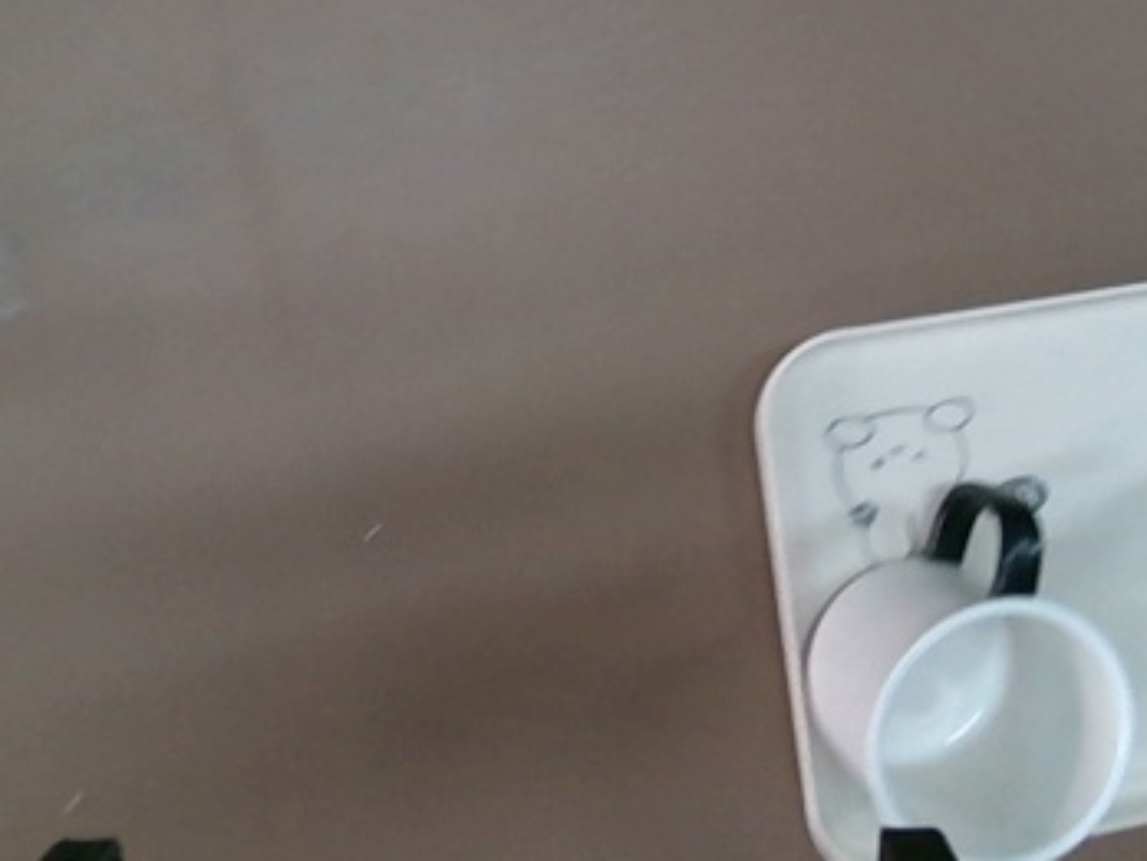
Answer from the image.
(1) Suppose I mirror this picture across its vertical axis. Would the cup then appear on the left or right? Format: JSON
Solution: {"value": "left"}
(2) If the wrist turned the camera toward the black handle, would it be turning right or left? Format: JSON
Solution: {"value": "right"}
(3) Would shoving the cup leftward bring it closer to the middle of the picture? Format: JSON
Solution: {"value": "yes"}
